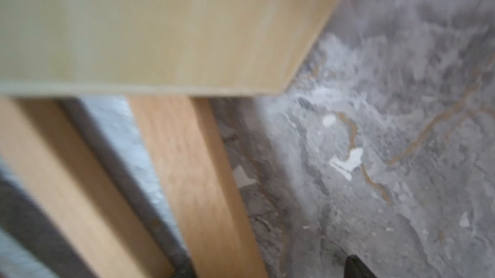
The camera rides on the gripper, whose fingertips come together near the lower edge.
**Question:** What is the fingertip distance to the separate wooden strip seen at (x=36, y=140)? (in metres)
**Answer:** 0.100m

